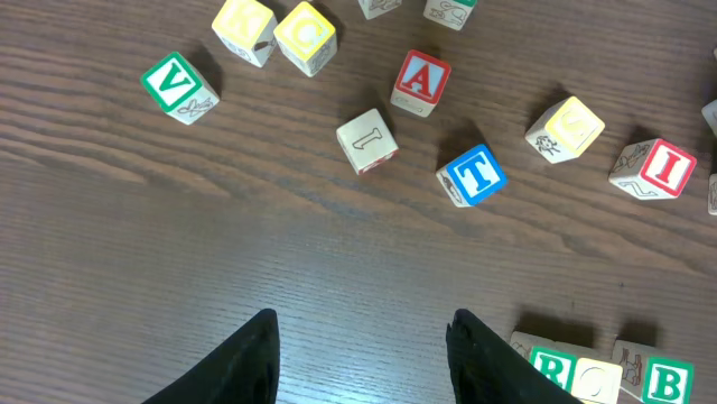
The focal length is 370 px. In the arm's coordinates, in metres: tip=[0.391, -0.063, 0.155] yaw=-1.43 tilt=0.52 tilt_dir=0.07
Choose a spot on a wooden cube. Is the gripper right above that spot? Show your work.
Wooden cube: pixel (568, 127)
Spot straight below the gripper: (350, 264)
Offset right in the picture ≈ 0.138 m
Offset up in the picture ≈ 0.092 m
Picture right, in the arm's axes = (cos(yaw), sin(yaw)) = (cos(-1.43), sin(-1.43)) = (0.140, -0.990)
Picture up, in the arm's axes = (-sin(yaw), cos(yaw)) = (0.990, 0.140)
Move = offset right × picture right + offset up × picture up = 0.138 × (0.140, -0.990) + 0.092 × (0.990, 0.140) = (0.110, -0.124) m
New position = tip + move = (0.391, -0.063) + (0.110, -0.124) = (0.501, -0.187) m
Distance to move = √(0.110² + (-0.124)²) = 0.166 m
Lined up (within 0.02 m)? 0.166 ≥ 0.02, so no
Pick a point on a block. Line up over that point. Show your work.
Block: pixel (180, 90)
Spot straight below the gripper: (350, 264)
Offset right in the picture ≈ -0.108 m
Offset up in the picture ≈ 0.111 m
Picture right, in the arm's axes = (cos(yaw), sin(yaw)) = (cos(-1.43), sin(-1.43)) = (0.140, -0.990)
Picture up, in the arm's axes = (-sin(yaw), cos(yaw)) = (0.990, 0.140)
Move = offset right × picture right + offset up × picture up = -0.108 × (0.140, -0.990) + 0.111 × (0.990, 0.140) = (0.095, 0.122) m
New position = tip + move = (0.391, -0.063) + (0.095, 0.122) = (0.486, 0.059) m
Distance to move = √(0.095² + 0.122²) = 0.155 m
Lined up already (within 0.02 m)? 0.155 ≥ 0.02, so no
